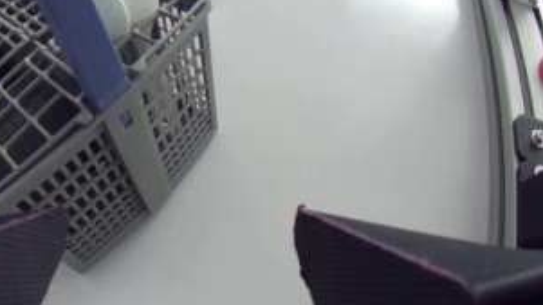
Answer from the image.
the surface at <482, 165> range from camera: 0.294 m.
range to the surface at <206, 166>: 0.284 m.
relative depth the surface at <134, 293> wrt the surface at <13, 112>: 0.077 m.
measured depth of the surface at <347, 271>: 0.079 m.
